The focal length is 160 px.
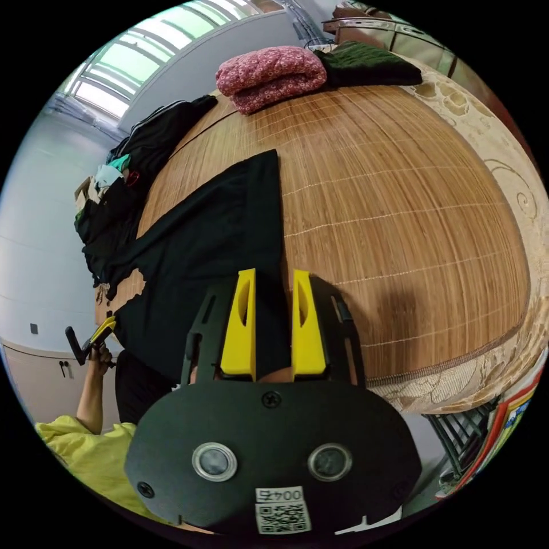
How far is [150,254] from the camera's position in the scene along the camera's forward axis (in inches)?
16.09

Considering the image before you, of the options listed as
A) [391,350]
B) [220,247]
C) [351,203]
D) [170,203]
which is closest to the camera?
[391,350]

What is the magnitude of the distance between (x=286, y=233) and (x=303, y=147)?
203mm

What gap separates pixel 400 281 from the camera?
0.161 m

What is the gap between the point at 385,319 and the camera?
0.530 feet

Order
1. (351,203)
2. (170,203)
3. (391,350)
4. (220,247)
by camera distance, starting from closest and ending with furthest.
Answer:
(391,350), (351,203), (220,247), (170,203)

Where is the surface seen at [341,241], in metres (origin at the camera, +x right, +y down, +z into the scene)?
(0.089, -0.050, 0.201)

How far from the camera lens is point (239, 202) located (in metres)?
0.291

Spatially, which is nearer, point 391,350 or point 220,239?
point 391,350

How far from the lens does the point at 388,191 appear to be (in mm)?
182

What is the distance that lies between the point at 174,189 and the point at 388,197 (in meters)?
0.628

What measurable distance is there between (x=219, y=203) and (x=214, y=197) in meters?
0.022

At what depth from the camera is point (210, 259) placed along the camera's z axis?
11.66 inches

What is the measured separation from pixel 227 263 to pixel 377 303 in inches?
9.57

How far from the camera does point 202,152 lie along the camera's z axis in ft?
1.390

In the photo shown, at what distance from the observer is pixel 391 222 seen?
0.576 ft

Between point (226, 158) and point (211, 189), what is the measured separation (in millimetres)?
135

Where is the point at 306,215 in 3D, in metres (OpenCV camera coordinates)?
(0.047, -0.095, 0.229)

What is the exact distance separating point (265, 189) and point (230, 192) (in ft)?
0.275

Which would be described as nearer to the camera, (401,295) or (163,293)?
(401,295)

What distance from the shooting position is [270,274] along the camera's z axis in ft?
0.771

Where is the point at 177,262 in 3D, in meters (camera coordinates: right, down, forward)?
(-0.238, -0.038, 0.342)

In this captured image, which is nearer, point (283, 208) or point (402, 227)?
point (402, 227)
